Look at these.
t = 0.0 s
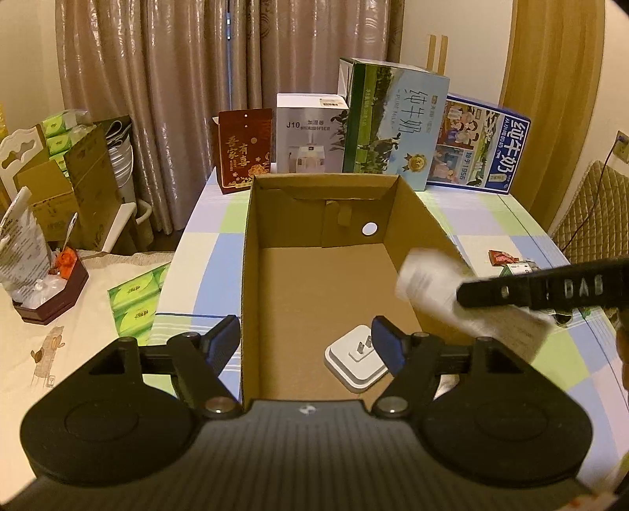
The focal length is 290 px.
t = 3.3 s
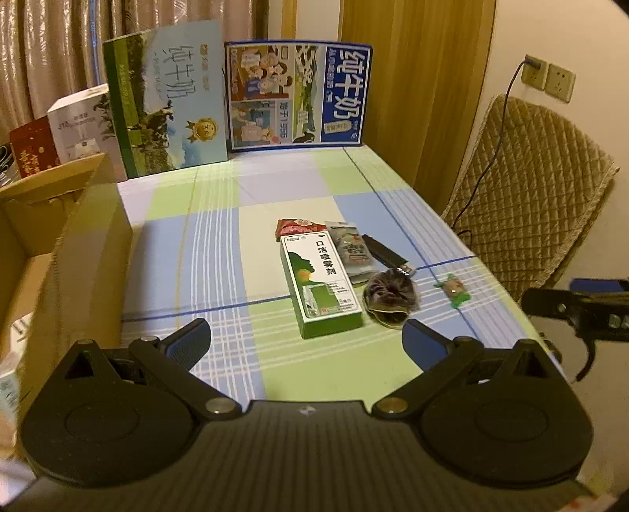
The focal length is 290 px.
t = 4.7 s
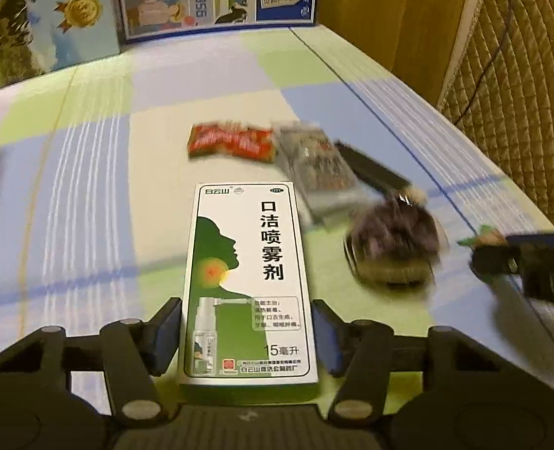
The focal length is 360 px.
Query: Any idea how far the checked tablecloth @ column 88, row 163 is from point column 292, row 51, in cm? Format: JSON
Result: {"result_cm": 28.6}
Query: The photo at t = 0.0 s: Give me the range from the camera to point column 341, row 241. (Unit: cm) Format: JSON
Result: {"result_cm": 46.7}
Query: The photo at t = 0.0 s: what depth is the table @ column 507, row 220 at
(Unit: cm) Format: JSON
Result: {"result_cm": 57.1}
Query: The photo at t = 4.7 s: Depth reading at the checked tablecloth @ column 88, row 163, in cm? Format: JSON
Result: {"result_cm": 25.3}
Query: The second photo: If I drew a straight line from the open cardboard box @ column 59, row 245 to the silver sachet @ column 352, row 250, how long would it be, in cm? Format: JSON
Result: {"result_cm": 28.7}
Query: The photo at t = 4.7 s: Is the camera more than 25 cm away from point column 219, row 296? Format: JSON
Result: {"result": false}
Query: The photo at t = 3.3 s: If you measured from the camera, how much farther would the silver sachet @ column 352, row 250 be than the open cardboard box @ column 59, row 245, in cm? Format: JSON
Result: {"result_cm": 17.2}
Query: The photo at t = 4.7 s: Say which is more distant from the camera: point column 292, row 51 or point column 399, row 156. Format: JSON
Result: {"result": "point column 292, row 51"}
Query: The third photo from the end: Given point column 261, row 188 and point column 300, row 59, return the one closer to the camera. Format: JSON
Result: {"result": "point column 261, row 188"}
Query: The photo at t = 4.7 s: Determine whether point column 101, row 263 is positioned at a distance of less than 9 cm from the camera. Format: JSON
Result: {"result": false}
